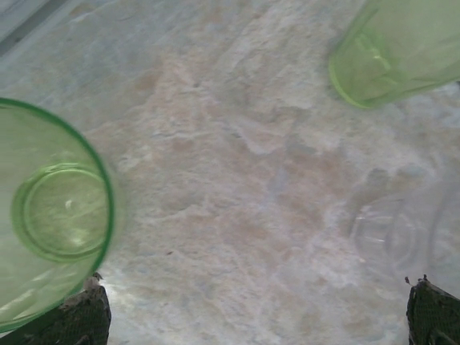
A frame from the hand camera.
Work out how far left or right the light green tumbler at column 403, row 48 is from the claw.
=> Roughly 7.4 centimetres right.
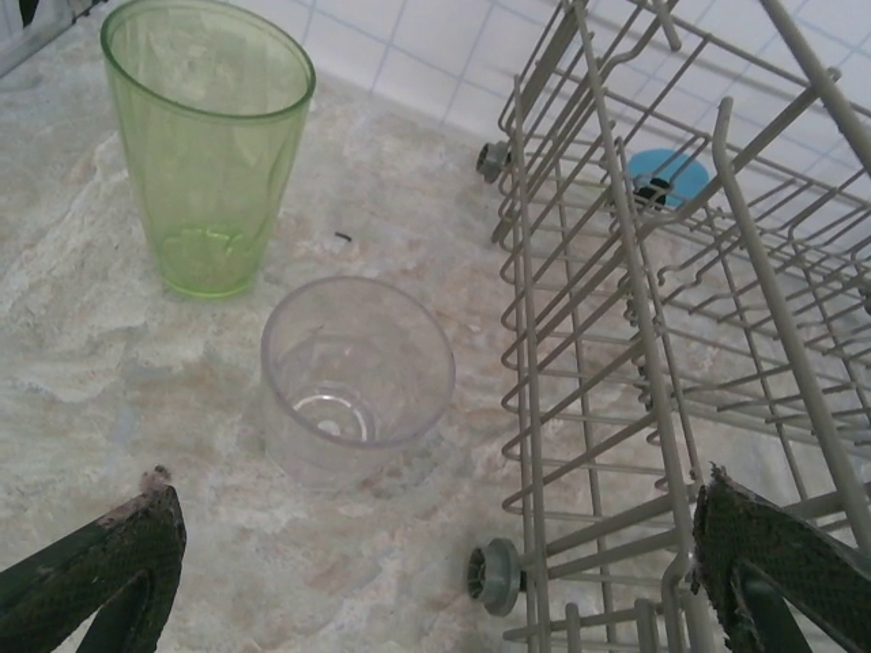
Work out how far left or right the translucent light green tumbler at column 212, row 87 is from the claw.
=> Roughly 11.3 centimetres left.
